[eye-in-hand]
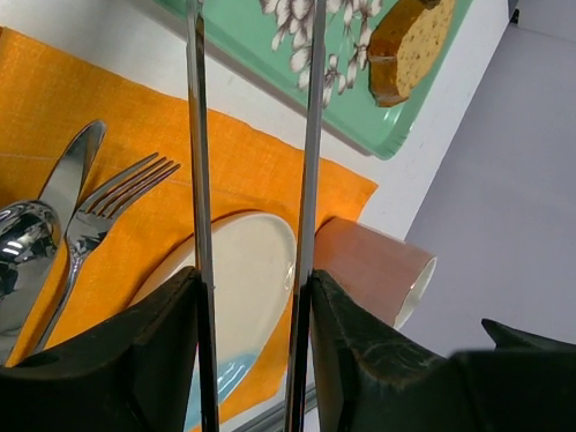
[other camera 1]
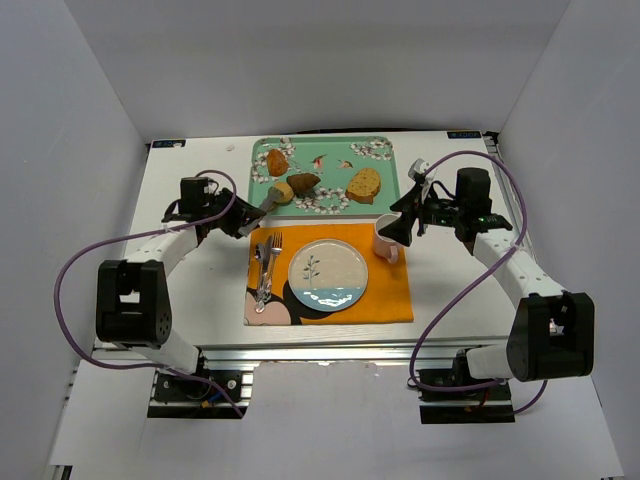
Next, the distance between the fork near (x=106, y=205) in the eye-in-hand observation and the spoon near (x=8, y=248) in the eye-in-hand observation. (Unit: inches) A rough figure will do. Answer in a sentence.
The straight-line distance between the fork near (x=106, y=205) in the eye-in-hand observation and the spoon near (x=8, y=248) in the eye-in-hand observation is 2 inches.

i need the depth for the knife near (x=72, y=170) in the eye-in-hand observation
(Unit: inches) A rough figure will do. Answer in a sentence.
From the lens, the knife near (x=72, y=170) in the eye-in-hand observation is about 8 inches away.

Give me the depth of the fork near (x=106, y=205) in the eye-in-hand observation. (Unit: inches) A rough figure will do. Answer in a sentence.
The range from the camera to the fork near (x=106, y=205) in the eye-in-hand observation is 9 inches.

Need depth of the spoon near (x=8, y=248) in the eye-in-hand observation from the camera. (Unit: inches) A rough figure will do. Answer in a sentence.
The distance between the camera and the spoon near (x=8, y=248) in the eye-in-hand observation comes out to 7 inches.

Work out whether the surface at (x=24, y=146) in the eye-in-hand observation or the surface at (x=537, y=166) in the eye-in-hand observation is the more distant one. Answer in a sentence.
Of the surface at (x=24, y=146) in the eye-in-hand observation and the surface at (x=537, y=166) in the eye-in-hand observation, the more distant from the viewpoint is the surface at (x=537, y=166) in the eye-in-hand observation.

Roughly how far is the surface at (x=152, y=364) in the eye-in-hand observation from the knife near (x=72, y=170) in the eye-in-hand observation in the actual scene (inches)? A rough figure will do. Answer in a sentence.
The actual distance between the surface at (x=152, y=364) in the eye-in-hand observation and the knife near (x=72, y=170) in the eye-in-hand observation is close to 5 inches.

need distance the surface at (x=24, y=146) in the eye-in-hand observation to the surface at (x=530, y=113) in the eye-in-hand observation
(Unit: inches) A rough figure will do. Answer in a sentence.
The real-world distance between the surface at (x=24, y=146) in the eye-in-hand observation and the surface at (x=530, y=113) in the eye-in-hand observation is approximately 33 inches.

